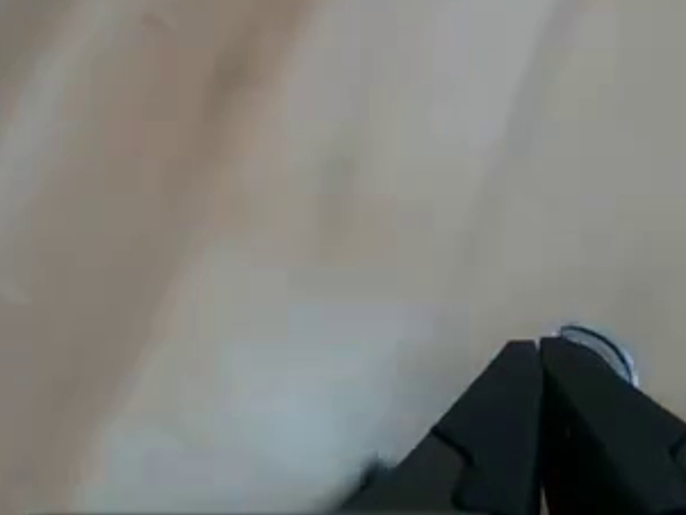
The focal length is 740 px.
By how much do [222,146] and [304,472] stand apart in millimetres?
59

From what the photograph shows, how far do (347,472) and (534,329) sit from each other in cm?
3.6

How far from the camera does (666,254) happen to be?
0.366 ft

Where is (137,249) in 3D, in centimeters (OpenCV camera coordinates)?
(-3.4, -0.1, 13.4)

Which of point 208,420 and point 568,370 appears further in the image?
point 208,420

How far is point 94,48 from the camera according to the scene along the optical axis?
150 millimetres

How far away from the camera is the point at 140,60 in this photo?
14.6cm

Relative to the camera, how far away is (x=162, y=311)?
0.130 metres

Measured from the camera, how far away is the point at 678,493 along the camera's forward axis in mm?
58

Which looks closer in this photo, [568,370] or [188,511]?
[568,370]

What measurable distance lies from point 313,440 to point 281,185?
0.044 m

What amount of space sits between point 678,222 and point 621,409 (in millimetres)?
49

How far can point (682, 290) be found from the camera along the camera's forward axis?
10.9 centimetres

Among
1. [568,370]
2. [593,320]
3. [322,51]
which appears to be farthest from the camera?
[322,51]

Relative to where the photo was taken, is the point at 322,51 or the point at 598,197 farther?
the point at 322,51

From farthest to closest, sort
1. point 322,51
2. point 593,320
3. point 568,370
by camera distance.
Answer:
1. point 322,51
2. point 593,320
3. point 568,370

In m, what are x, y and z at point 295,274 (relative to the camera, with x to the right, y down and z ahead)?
(-0.007, 0.003, 0.126)

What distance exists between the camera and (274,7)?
0.143 metres

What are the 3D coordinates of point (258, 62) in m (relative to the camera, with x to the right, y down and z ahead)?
(-0.015, -0.036, 0.140)

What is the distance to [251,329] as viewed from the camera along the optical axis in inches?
4.92

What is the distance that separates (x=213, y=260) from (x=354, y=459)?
41mm

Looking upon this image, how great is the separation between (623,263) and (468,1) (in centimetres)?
5.7

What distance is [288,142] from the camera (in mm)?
134
